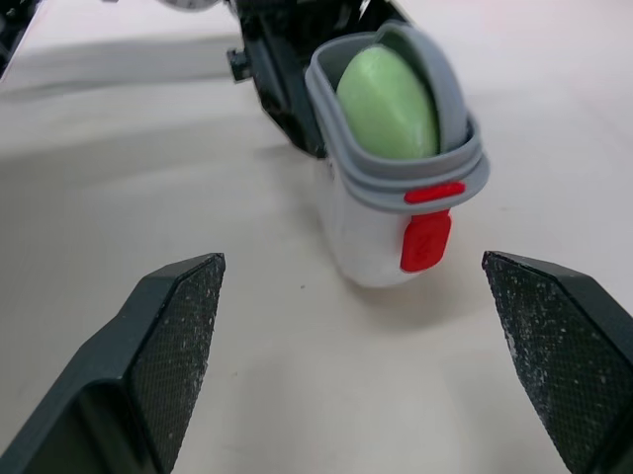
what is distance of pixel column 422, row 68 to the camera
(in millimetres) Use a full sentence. From the viewpoint of this photo, pixel column 422, row 68 is 121mm away.
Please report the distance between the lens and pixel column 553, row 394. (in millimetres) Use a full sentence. In camera coordinates, pixel column 553, row 394 has a depth of 74mm.
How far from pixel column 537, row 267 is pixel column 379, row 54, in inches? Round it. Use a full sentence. The Euclidean distance from pixel column 379, row 54 to pixel column 537, row 267 measures 3in.
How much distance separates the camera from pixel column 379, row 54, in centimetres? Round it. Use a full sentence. Pixel column 379, row 54 appears at a camera distance of 13cm.
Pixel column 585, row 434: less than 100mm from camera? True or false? True.
